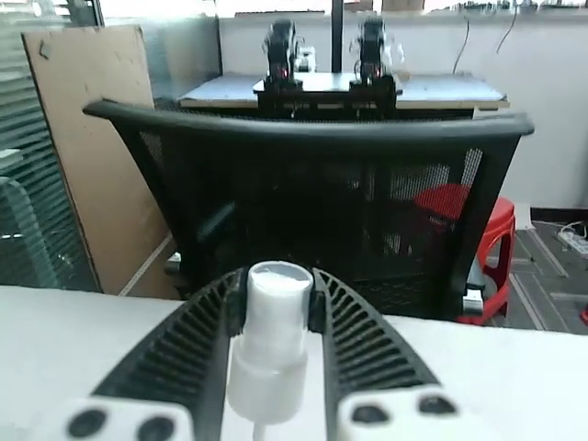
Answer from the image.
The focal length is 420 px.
Query: How far off is the surface at <337, 97> from whoever took this picture? Tell me briefly.
Result: It's about 111.4 centimeters away.
Query: What's the range from the camera to the surface at <113, 418>? Tell me briefly.
Result: Around 7.1 centimeters.
Query: How much extra depth does the surface at <511, 24> have over the surface at <267, 295>? Tell me briefly.
Result: Roughly 158.7 centimeters farther from the camera.
